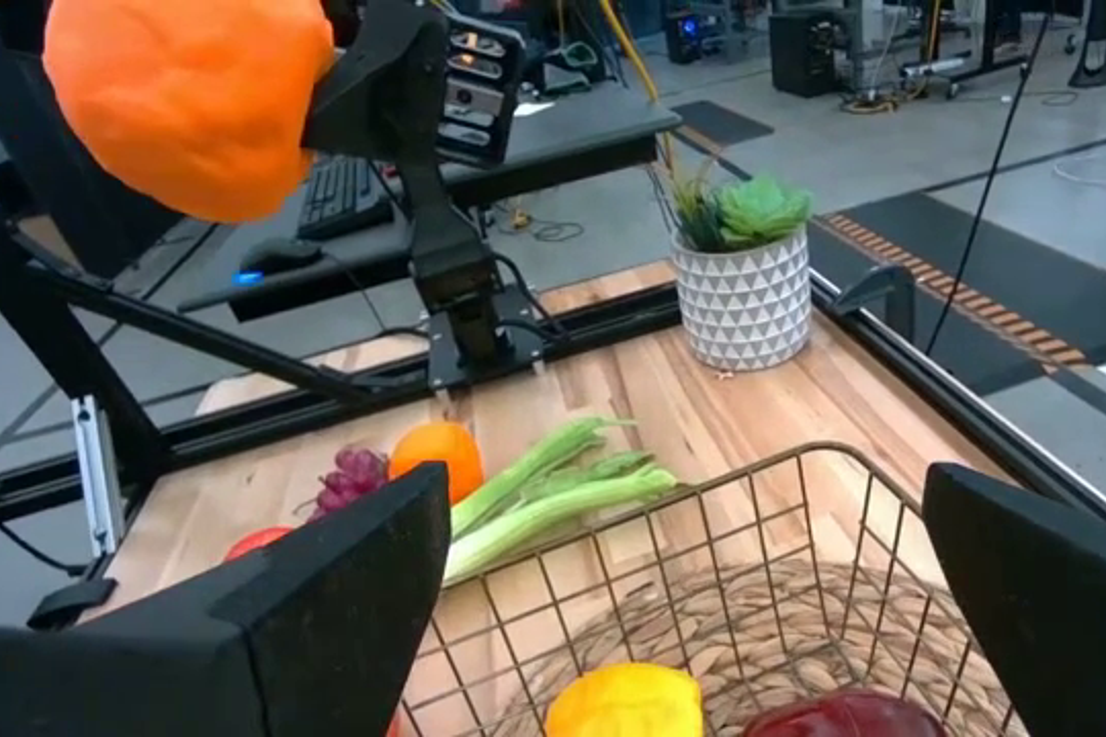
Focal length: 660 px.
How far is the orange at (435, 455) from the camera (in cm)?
52.8
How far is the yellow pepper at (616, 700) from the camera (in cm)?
32.8
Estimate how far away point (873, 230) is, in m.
2.703
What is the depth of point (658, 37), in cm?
584.9
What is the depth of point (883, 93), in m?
4.198
